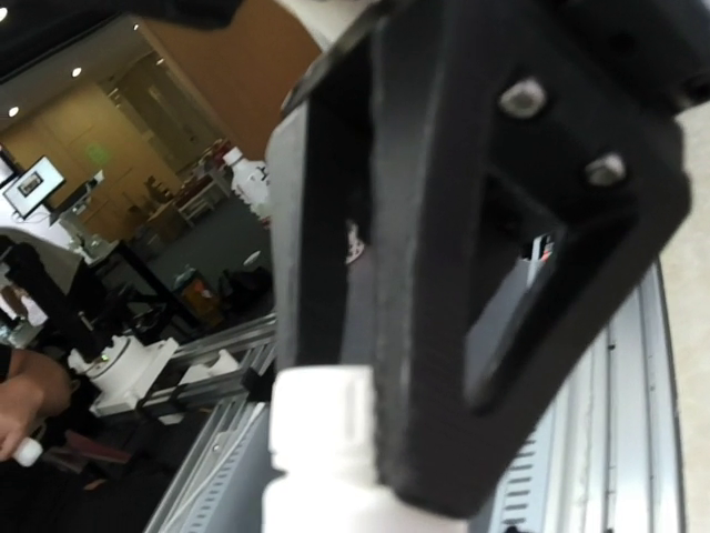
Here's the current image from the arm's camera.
1. Distance of pixel 533,93 relative to pixel 563,451? In millimetres, please.
363mm
2. How far does pixel 274,73 sit from pixel 506,222? In millimetres, please.
1447mm
3. What depth does the camera see pixel 18,86 at? In millimetres, please.
4456mm
4. Compute the depth of pixel 563,451 in camera coordinates. In millimetres, please.
380mm
5. Pixel 533,93 or pixel 178,502, farther from camera?
pixel 178,502
6. Pixel 196,508 closer than pixel 506,222? True or false?
false
7. Looking at this photo, what's the depth of pixel 274,73? In millimetres, please.
1469mm
